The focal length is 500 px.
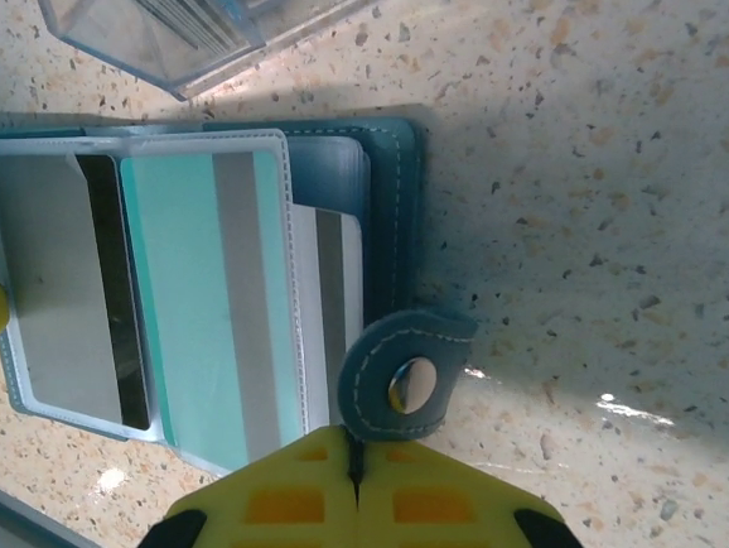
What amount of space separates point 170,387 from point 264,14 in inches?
4.11

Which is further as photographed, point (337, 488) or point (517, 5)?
point (517, 5)

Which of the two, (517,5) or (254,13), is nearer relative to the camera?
(517,5)

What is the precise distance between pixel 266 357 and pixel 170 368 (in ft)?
0.119

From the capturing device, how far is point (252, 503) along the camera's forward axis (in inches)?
2.66

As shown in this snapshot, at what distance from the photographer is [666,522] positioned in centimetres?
10.7

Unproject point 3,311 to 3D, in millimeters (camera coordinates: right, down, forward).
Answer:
(-121, 12, 160)

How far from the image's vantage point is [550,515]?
0.200ft

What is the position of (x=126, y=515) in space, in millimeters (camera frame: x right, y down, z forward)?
(-92, 94, 187)

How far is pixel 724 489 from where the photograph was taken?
101 mm

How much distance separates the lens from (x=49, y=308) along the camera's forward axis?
0.156 m

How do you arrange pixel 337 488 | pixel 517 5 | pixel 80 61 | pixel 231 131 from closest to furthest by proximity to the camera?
pixel 337 488
pixel 517 5
pixel 231 131
pixel 80 61

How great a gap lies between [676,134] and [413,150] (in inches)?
1.91

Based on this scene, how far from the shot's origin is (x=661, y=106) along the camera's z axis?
89 mm

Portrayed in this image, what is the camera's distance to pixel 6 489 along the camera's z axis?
0.726 ft

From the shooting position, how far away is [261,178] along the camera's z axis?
113 mm

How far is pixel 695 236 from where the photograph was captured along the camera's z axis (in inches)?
3.64

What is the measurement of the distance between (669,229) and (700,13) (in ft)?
0.121

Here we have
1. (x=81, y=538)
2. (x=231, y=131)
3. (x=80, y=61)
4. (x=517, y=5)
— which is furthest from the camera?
(x=81, y=538)

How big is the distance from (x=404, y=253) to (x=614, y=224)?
4.3 centimetres

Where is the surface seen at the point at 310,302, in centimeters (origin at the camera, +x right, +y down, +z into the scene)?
(-1.3, 0.7, 11.6)

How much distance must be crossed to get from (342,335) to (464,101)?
0.190 ft
